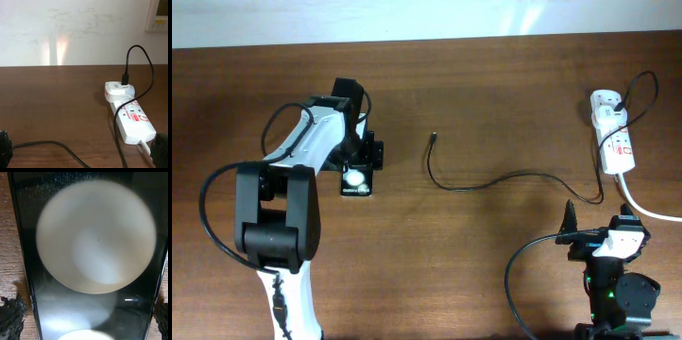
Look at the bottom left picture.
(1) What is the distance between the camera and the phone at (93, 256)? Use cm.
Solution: I'd say 7.4 centimeters.
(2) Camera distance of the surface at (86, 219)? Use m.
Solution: The camera is 0.068 meters from the surface at (86, 219).
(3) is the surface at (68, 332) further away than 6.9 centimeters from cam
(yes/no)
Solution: yes
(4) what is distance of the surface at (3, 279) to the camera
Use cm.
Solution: Around 9.2 centimeters.
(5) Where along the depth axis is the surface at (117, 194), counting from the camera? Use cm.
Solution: 6.4 centimeters or so.
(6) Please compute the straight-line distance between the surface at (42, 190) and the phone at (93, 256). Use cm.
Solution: It's about 3.7 centimeters.
